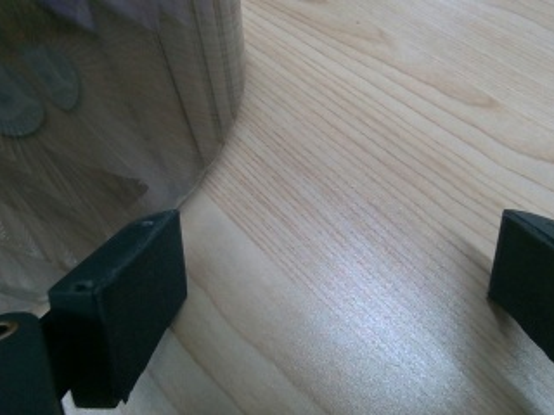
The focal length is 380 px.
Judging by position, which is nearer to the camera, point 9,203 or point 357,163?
point 9,203

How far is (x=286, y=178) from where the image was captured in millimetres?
117

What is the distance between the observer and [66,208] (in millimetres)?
86

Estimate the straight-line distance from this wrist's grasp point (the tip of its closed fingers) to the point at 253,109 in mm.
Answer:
52

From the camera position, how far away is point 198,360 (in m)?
0.09

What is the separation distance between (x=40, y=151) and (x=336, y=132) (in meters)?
0.08

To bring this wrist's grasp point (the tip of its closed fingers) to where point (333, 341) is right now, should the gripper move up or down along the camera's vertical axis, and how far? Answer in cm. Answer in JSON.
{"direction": "down", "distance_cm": 2.7}

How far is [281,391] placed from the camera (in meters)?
0.09

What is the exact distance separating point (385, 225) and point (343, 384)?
4.4 centimetres

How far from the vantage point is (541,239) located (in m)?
0.07

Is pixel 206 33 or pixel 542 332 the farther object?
pixel 206 33

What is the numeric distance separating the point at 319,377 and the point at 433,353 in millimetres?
29

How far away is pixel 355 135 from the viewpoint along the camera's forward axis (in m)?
0.12

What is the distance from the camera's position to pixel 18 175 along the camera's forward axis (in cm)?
7.4

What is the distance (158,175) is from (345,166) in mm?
55

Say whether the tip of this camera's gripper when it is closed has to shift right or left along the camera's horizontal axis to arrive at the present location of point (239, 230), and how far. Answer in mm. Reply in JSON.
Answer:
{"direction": "left", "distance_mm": 28}

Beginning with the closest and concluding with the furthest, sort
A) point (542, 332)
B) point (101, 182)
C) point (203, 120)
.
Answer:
point (542, 332) → point (101, 182) → point (203, 120)

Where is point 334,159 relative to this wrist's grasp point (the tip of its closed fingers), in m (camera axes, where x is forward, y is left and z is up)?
(0.008, -0.001, 0.022)

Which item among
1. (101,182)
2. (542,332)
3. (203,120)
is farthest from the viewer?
(203,120)

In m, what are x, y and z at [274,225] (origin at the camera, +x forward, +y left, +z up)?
(0.110, 0.000, -0.005)

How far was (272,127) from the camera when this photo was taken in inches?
5.00

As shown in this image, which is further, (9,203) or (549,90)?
(549,90)

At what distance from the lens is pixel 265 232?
109 millimetres

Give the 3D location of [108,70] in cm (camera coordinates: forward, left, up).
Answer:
(7.4, 3.2, 2.6)

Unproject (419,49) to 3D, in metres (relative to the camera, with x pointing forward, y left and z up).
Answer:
(0.141, -0.055, 0.061)

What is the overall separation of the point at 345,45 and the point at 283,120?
0.04 metres
